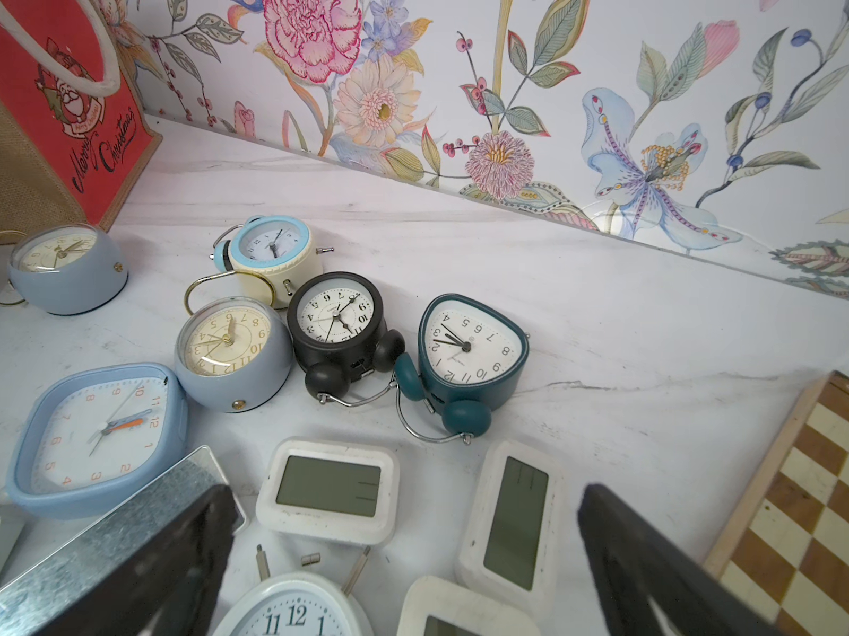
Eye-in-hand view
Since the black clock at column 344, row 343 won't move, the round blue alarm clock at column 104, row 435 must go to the right in the image to meet it.
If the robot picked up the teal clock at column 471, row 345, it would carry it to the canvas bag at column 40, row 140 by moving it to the left in the frame.
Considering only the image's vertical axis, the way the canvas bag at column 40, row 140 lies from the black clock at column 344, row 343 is up.
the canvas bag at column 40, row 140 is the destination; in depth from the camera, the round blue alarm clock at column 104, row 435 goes farther
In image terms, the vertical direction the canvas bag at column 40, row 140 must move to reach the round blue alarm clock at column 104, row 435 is down.
